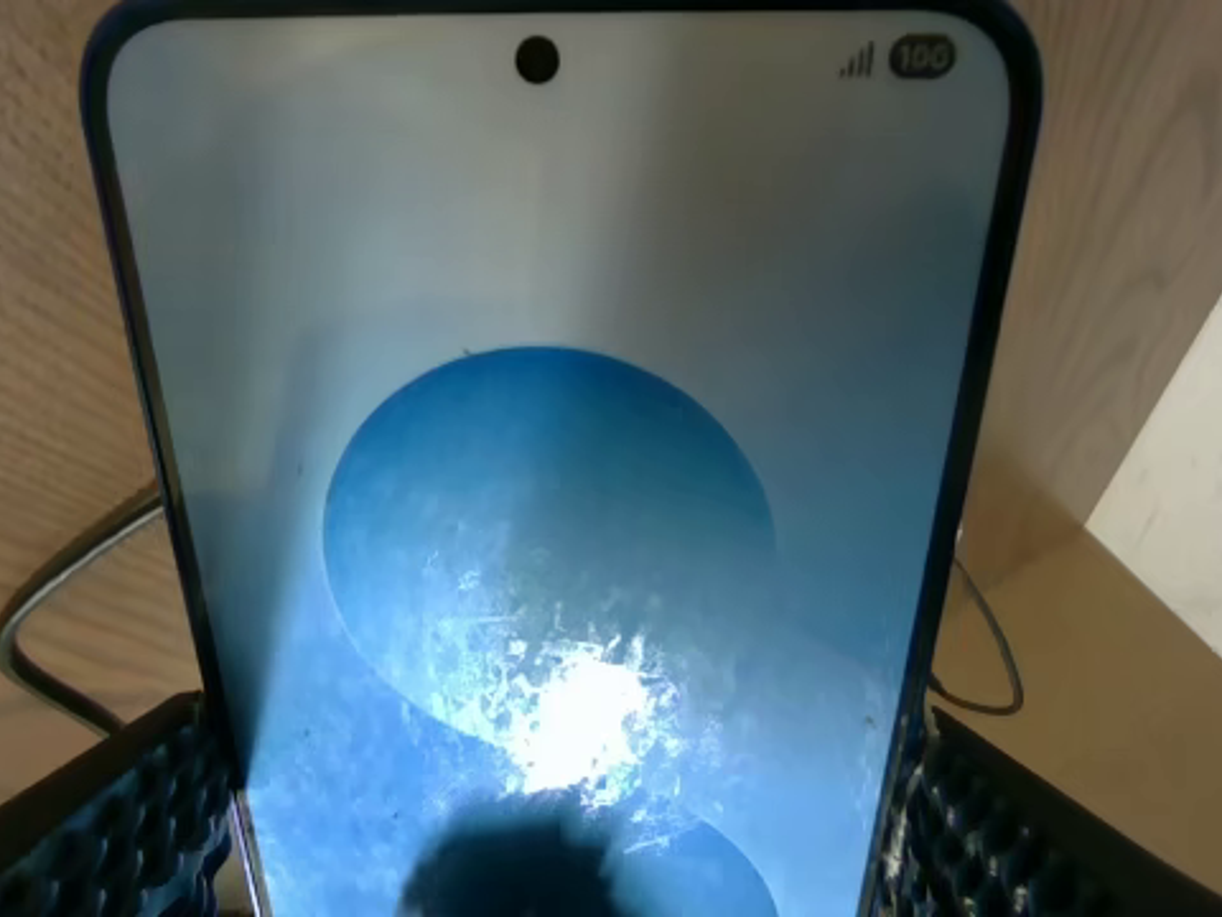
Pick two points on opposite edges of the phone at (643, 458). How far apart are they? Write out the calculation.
Real size ≈ 8.0 cm
Edges: (156, 458), (968, 458)
Apparent size = 968 - 156 = 812 px
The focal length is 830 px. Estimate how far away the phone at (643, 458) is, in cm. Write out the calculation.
Depth = focal length * real size / apparent size = 830 * 8.0 / 812 = 8.2 cm
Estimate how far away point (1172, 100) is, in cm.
30.1
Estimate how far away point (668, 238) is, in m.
0.074
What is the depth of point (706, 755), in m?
0.092
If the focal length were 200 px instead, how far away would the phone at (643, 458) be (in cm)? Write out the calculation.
Depth = focal length * real size / apparent size = 200 * 8.0 / 812 = 2.0 cm
